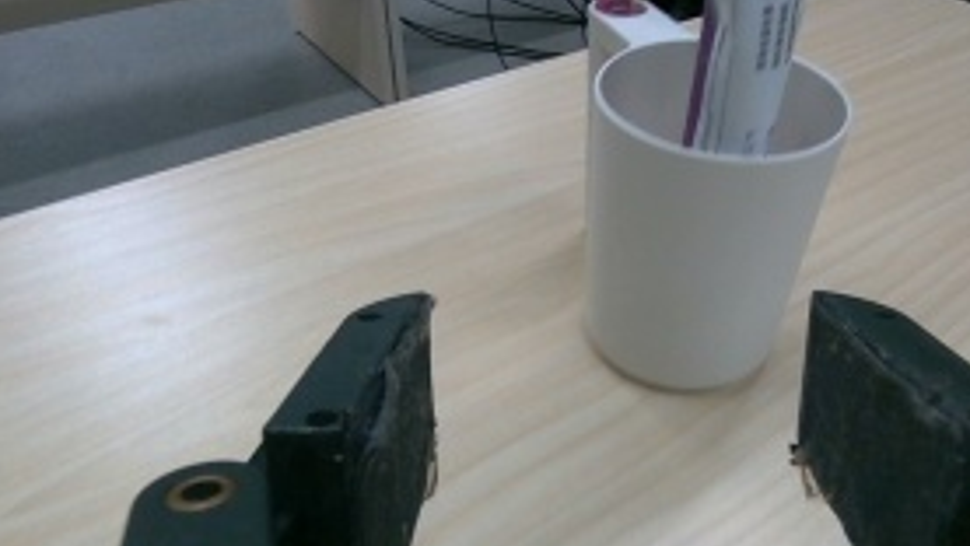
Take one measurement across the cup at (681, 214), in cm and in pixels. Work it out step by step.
Physical size ≈ 6.9 cm
Edge pixels: (589, 197), (805, 238)
Size in pixels = √((805 - 589)² + (238 - 197)²) = 220 px
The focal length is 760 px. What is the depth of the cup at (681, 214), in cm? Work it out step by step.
Distance = focal length × physical size / size in pixels = 760 × 6.9 / 220 = 23.8 cm
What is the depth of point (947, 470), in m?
0.072
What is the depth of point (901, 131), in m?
0.406
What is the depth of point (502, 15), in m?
1.985
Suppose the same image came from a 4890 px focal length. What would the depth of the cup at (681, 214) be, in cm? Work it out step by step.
Distance = focal length × physical size / size in pixels = 4890 × 6.9 / 220 = 153.4 cm
